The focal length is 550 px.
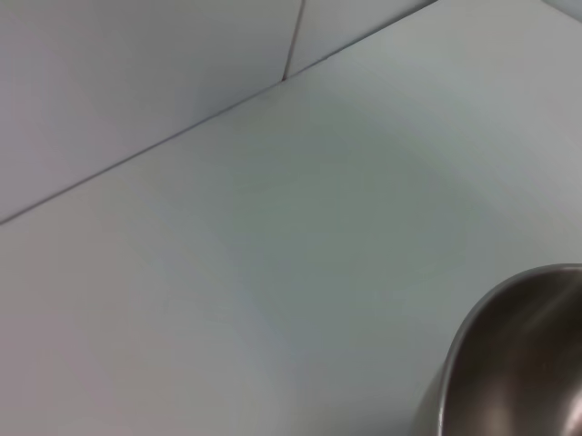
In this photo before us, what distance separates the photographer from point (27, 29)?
10.06 inches

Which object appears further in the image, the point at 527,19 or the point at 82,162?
the point at 527,19

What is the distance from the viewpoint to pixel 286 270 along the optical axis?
33.7cm

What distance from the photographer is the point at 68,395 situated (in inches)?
10.47

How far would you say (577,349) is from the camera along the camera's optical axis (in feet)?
0.934

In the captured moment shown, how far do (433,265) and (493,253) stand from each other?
0.159 feet

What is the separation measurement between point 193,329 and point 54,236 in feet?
0.324

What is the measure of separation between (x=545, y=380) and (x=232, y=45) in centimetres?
28.0

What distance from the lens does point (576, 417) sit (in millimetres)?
297

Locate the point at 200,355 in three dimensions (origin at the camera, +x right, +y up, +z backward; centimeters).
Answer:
(-4.4, -7.1, -29.1)

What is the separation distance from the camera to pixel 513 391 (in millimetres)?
289

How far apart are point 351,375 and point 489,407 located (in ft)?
0.234

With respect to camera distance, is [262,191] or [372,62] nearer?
[262,191]

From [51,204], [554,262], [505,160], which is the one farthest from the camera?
[505,160]

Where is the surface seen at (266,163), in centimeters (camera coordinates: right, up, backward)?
(-1.3, 4.1, -39.2)

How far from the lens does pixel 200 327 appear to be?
301 mm

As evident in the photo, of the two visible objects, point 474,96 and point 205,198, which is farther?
point 474,96

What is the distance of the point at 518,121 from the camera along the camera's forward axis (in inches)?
19.10

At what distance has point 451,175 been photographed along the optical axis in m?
0.422

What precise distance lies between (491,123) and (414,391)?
10.57 inches

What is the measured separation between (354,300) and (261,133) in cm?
15.0

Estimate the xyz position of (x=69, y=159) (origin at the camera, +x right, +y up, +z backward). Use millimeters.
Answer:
(-126, 36, -327)

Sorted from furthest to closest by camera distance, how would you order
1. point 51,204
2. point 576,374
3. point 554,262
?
1. point 554,262
2. point 51,204
3. point 576,374
